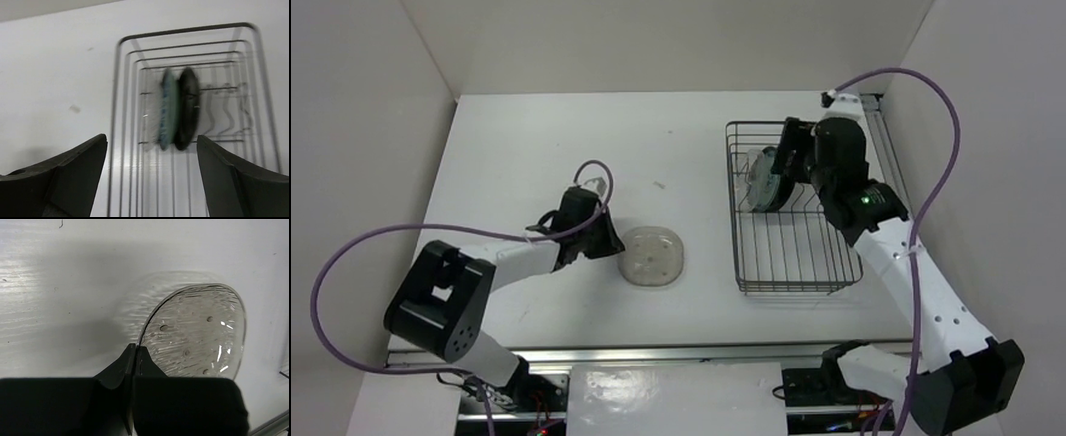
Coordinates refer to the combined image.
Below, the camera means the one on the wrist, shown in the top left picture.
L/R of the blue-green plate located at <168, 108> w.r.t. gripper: right
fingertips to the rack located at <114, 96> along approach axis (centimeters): 23.9
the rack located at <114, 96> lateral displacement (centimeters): left 9.9
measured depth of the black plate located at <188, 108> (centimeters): 29.0
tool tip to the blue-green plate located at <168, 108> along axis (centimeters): 11.3
